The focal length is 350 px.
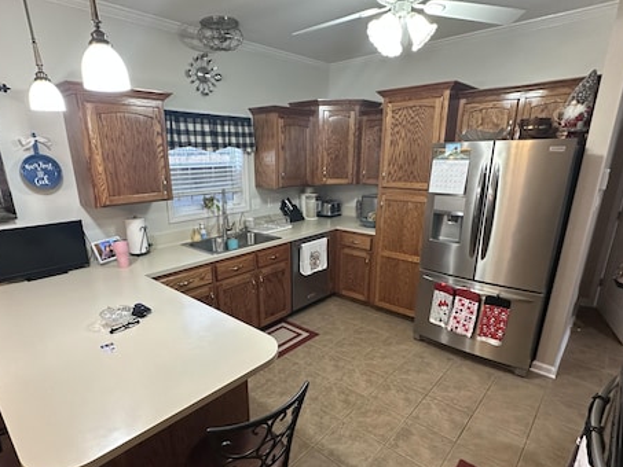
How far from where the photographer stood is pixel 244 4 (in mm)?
2621

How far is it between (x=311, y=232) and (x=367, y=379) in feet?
4.93

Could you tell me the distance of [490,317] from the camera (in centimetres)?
268

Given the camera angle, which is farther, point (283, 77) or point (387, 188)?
point (283, 77)

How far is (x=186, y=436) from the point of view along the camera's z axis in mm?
1375

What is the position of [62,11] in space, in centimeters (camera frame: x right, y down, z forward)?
(-165, -144, 229)

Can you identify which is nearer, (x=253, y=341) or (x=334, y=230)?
(x=253, y=341)

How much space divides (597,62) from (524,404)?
8.72ft

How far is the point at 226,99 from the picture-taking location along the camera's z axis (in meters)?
3.35

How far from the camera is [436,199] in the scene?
2850 mm

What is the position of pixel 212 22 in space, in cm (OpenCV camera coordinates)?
(-80, -165, 283)

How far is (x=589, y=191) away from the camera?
2.42m

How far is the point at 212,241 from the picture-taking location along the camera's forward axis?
3.19 meters

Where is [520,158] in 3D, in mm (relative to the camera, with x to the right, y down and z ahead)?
(1367, -475, 2446)

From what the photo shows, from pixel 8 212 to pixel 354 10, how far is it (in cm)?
281

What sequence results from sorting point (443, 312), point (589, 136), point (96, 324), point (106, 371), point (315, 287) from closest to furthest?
point (106, 371) → point (96, 324) → point (589, 136) → point (443, 312) → point (315, 287)

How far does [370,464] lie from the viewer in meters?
1.83

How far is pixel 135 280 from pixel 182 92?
1.74m

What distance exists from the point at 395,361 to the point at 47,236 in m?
2.71

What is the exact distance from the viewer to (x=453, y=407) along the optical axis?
2294 millimetres

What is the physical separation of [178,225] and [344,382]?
1.97 metres

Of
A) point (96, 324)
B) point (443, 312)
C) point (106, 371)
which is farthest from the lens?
point (443, 312)
